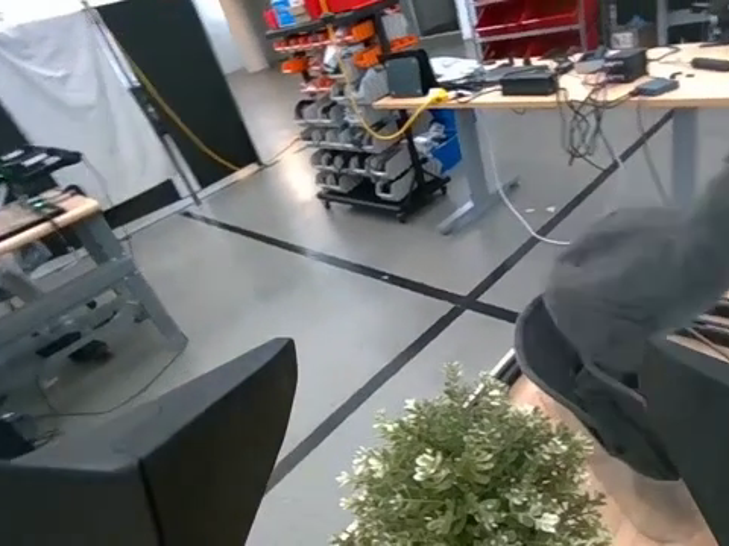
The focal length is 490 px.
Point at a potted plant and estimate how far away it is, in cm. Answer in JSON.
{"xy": [473, 478], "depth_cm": 33.2}
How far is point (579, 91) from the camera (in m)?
1.938
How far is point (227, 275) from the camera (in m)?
3.237
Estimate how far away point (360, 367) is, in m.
2.148
